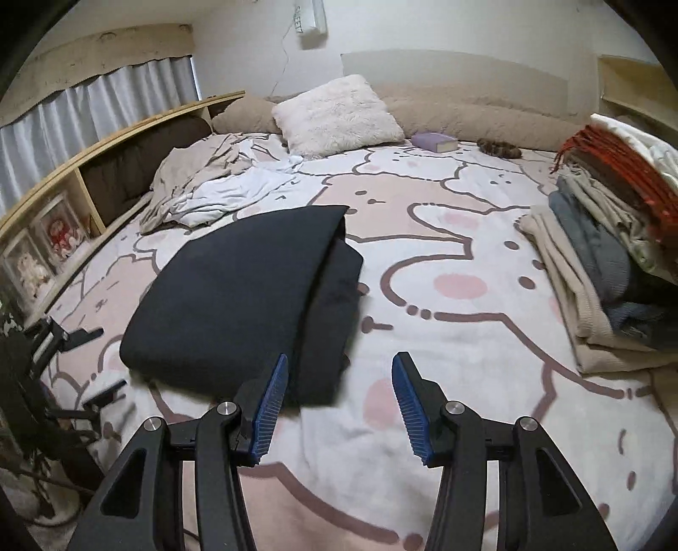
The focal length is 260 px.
How far does the bed seen at (466, 339) lie from the point of view of this shot?
0.224m

